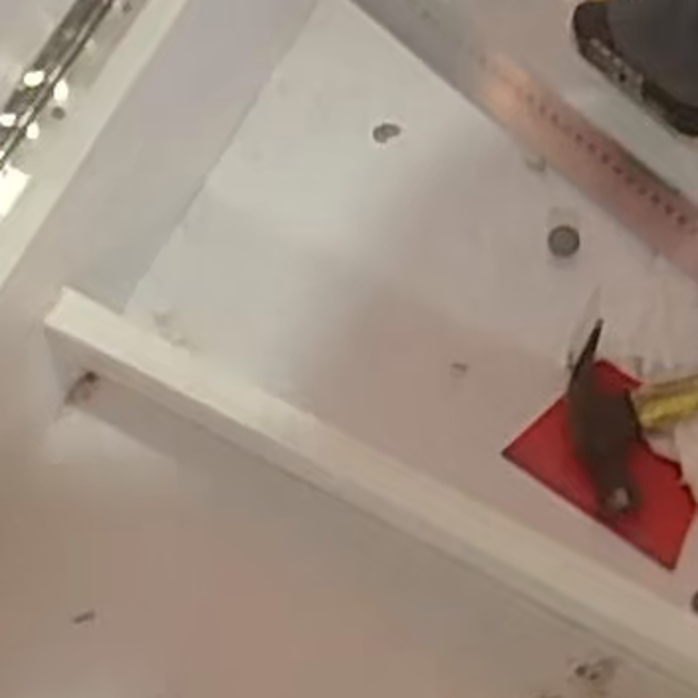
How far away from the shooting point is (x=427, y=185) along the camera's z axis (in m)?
0.789

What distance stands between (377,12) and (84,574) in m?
0.377

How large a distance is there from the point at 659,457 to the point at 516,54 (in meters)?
0.262

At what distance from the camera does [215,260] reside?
0.774 m

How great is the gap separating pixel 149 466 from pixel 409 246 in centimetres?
19.6

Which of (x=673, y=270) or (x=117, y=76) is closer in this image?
(x=117, y=76)

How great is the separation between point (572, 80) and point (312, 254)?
19.2 centimetres

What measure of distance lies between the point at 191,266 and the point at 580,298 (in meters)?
0.227

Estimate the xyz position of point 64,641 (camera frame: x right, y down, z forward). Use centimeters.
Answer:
(-15.2, 15.7, 72.9)

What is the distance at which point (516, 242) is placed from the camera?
77.3 centimetres

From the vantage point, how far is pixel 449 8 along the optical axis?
2.666 ft

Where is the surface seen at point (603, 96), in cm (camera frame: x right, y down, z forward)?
(15.5, -15.4, 79.0)

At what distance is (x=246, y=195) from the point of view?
78.6 centimetres

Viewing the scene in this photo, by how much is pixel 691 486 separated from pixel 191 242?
0.319 m

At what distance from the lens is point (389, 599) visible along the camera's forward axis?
0.736 m

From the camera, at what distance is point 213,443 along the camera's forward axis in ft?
2.520

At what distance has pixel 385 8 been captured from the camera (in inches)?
32.04

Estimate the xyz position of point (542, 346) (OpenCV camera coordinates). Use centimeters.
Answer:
(11.2, -0.2, 75.6)

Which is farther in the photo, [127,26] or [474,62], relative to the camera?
[474,62]

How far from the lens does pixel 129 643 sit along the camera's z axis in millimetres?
730

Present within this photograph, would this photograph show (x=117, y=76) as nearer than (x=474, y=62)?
Yes
